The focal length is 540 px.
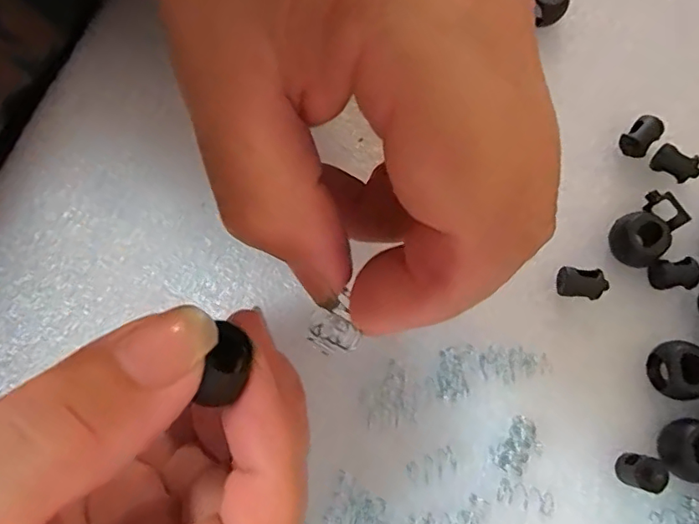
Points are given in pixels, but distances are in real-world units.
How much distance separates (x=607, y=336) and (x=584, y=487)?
0.048m

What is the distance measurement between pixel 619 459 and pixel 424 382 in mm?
64

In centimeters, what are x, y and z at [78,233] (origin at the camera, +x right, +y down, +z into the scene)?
(-9.4, -1.0, 18.7)

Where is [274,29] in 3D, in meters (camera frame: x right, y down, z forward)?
(-0.013, -0.041, 0.095)

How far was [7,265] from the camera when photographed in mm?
183

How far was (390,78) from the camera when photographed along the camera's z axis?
3.35 inches

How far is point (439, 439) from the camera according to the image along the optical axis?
16.8 centimetres

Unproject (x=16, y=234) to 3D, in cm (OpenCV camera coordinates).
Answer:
(-11.4, -0.9, 18.6)

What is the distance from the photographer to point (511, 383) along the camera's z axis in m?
0.173

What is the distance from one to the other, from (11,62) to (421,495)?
7.51 inches

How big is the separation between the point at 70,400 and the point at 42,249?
0.113 meters

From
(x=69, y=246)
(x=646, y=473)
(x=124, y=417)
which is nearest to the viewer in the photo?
(x=124, y=417)

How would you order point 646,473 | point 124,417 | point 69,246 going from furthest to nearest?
point 69,246, point 646,473, point 124,417

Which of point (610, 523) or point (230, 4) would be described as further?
point (610, 523)

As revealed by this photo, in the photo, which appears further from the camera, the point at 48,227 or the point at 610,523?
the point at 48,227

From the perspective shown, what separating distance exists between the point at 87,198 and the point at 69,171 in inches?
0.47

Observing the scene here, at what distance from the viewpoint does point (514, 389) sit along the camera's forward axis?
173 millimetres

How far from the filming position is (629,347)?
0.593 feet

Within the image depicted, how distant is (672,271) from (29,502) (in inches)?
7.26

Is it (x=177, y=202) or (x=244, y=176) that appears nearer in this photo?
(x=244, y=176)

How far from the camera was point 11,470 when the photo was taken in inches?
3.45

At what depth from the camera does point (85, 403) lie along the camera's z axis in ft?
0.305

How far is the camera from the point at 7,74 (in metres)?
0.179
